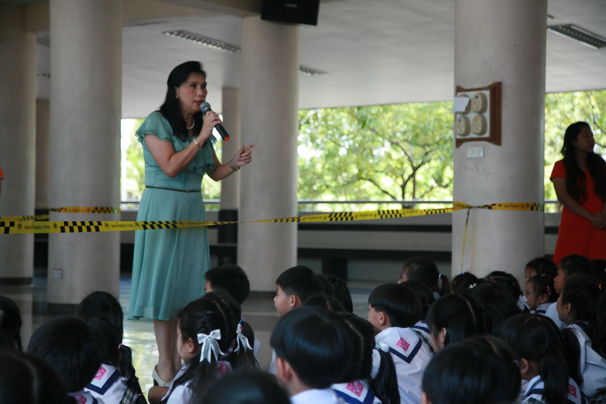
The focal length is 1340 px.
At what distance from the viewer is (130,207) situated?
3170 centimetres

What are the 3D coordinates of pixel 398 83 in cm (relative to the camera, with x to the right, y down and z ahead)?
(154, -191, 2166)

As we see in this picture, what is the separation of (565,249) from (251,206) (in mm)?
5364

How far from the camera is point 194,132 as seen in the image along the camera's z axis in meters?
6.52

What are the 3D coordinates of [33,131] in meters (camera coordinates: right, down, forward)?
(-3.28, -0.86, 16.28)

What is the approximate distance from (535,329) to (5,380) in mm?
2343

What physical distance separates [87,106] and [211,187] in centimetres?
4296

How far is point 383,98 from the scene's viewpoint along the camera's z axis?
2425cm

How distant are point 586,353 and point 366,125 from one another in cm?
3936

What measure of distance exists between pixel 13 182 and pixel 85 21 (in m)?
4.84

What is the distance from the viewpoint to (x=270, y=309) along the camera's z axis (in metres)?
12.8

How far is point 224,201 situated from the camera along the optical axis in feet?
72.6

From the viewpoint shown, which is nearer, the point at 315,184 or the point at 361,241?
the point at 361,241

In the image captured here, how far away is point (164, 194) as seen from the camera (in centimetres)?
630

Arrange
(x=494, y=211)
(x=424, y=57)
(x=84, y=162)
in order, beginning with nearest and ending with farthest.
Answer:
(x=494, y=211), (x=84, y=162), (x=424, y=57)

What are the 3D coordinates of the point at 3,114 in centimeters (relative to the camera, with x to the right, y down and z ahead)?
(-352, -103, 1572)

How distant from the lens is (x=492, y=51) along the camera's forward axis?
859 cm

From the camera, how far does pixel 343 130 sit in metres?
46.2

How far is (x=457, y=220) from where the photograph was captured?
902 cm

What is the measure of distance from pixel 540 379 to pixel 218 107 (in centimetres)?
2335

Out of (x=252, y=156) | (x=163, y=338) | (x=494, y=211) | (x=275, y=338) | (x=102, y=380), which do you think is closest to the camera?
(x=275, y=338)

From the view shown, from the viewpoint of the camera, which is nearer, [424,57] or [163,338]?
[163,338]

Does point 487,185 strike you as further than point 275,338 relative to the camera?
Yes
